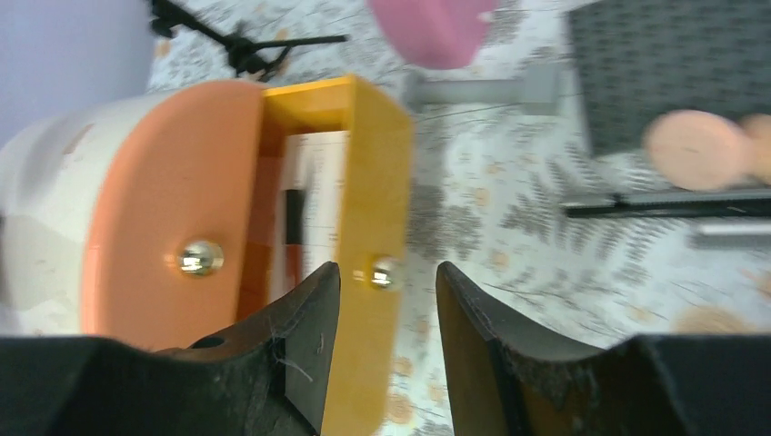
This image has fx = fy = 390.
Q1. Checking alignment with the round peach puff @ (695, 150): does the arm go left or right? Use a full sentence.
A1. To bring the tool in line with the round peach puff @ (695, 150), nudge it right.

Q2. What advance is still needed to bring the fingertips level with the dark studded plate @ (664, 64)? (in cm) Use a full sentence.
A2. The dark studded plate @ (664, 64) lies ahead of the gripper tips, along the gripper axis, by 19.4 cm.

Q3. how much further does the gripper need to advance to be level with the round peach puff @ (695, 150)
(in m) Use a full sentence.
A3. Ignoring sideways offset, the round peach puff @ (695, 150) is ahead of the fingertips along the approach axis by 0.116 m.

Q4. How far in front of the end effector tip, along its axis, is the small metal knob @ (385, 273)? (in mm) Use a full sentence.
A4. Measured along the approach axis, the fingertips are short of the small metal knob @ (385, 273) by 44 mm.

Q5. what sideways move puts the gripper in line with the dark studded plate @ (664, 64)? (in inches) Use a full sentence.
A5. The side offset from the fingertips to the dark studded plate @ (664, 64) works out to 8.1 in to the right.

